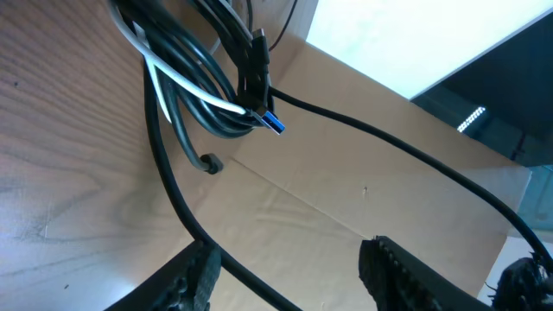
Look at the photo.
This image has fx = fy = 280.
Question: Along the viewing direction, how far away is the spot at pixel <107, 132>? Tell me briefly.
Answer: About 8.2 in.

Question: The spot at pixel <168, 278> and the spot at pixel <122, 225>: how much farther off is the second one? Tell me briefly.
Answer: Just about 11.3 in.

Question: Find the distance between the spot at pixel <169, 233> and the camera. Tell me briefly.
Answer: Depth: 26.3 in.

